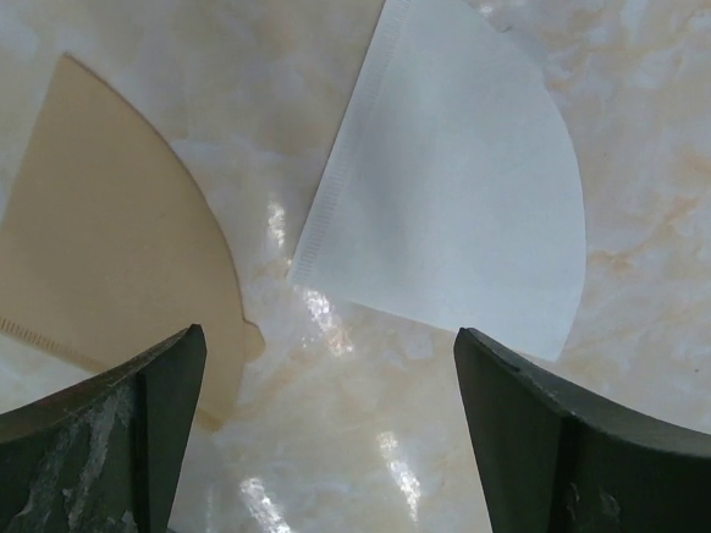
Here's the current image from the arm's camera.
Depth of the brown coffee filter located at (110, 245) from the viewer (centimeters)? About 18.3 centimeters.
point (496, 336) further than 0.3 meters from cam Nope.
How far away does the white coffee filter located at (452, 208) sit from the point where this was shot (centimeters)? About 18.2 centimeters.
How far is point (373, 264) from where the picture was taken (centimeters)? About 18.9 centimeters.
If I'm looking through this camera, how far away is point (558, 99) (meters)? About 0.168 meters.
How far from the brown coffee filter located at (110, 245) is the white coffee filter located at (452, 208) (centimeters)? About 13.3 centimeters.
